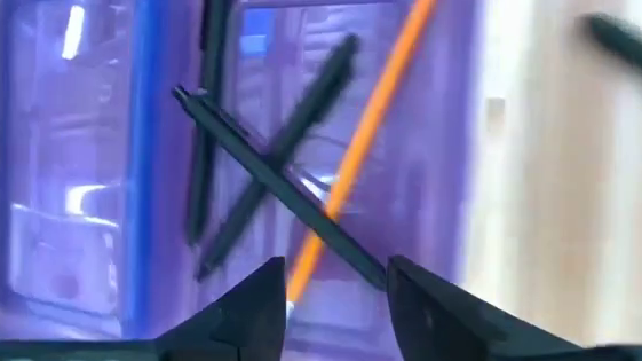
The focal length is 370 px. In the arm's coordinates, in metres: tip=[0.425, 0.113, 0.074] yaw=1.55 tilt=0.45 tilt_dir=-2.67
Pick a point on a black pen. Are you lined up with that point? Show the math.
Black pen: at (311, 109)
Spot straight below the gripper: (360, 255)
Error right in the picture ≈ -0.022 m
Error up in the picture ≈ 0.072 m
Picture right, in the arm's axes = (cos(yaw), sin(yaw)) = (cos(1.55), sin(1.55)) = (0.021, 1.000)
Picture up, in the arm's axes = (-sin(yaw), cos(yaw)) = (-1.000, 0.021)
Move = error right * picture right + error up * picture up = -0.022 * (0.021, 1.000) + 0.072 * (-1.000, 0.021) = (-0.072, -0.020) m
Target = tip + move = (0.425, 0.113) + (-0.072, -0.020) = (0.353, 0.093) m
Distance to move = sqrt((-0.072)^2 + (-0.020)^2) = 0.075 m
Lined up (within 0.02 m)? 0.075 >= 0.02, so no
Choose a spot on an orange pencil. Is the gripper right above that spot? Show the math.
Orange pencil: at (403, 49)
Spot straight below the gripper: (360, 255)
Error right in the picture ≈ 0.021 m
Error up in the picture ≈ 0.095 m
Picture right, in the arm's axes = (cos(yaw), sin(yaw)) = (cos(1.55), sin(1.55)) = (0.021, 1.000)
Picture up, in the arm's axes = (-sin(yaw), cos(yaw)) = (-1.000, 0.021)
Move = error right * picture right + error up * picture up = 0.021 * (0.021, 1.000) + 0.095 * (-1.000, 0.021) = (-0.095, 0.023) m
Target = tip + move = (0.425, 0.113) + (-0.095, 0.023) = (0.330, 0.136) m
Distance to move = sqrt((-0.095)^2 + 0.023^2) = 0.098 m
Lined up (within 0.02 m)? 0.098 >= 0.02, so no
